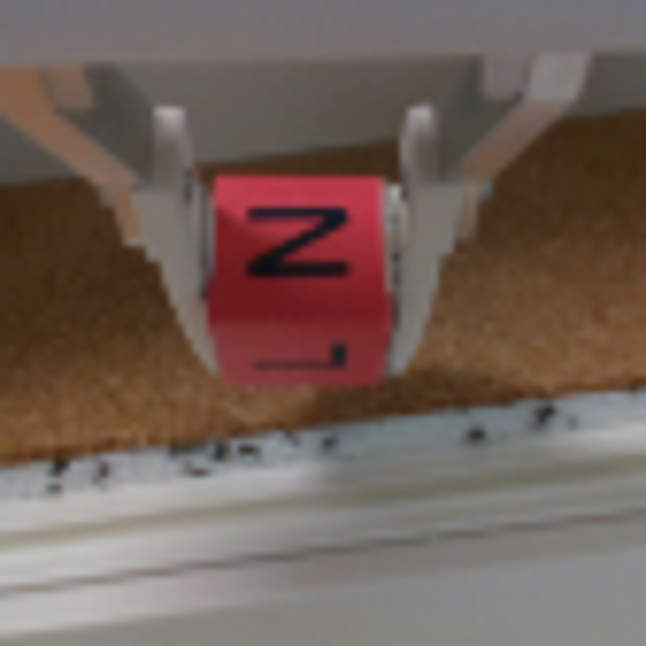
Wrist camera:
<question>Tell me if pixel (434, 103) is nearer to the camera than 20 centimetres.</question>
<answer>no</answer>
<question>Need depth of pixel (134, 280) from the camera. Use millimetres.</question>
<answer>308</answer>
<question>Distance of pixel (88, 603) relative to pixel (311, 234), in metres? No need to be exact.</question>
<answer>0.09</answer>
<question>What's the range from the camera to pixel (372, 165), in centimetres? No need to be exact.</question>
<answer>43</answer>
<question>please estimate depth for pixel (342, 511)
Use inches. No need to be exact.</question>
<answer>8</answer>
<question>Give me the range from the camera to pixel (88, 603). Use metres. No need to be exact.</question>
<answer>0.18</answer>
